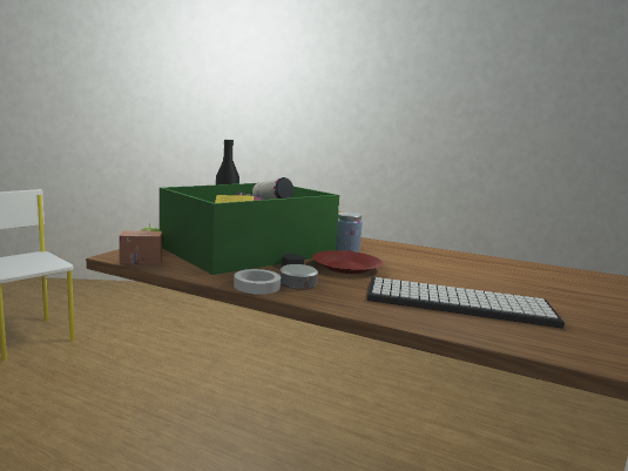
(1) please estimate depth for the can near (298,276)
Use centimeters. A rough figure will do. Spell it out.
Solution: One hundred six centimetres
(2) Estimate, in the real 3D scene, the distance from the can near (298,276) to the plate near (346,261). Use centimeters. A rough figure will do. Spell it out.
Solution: Twenty-eight centimetres
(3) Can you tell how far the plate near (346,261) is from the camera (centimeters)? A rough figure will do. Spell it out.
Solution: One hundred thirty-one centimetres
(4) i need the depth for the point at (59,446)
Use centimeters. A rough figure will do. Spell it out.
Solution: One hundred eighty-two centimetres
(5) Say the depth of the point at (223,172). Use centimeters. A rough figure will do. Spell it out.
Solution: One hundred forty-eight centimetres
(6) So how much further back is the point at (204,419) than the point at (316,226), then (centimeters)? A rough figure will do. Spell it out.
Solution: Seventy-nine centimetres
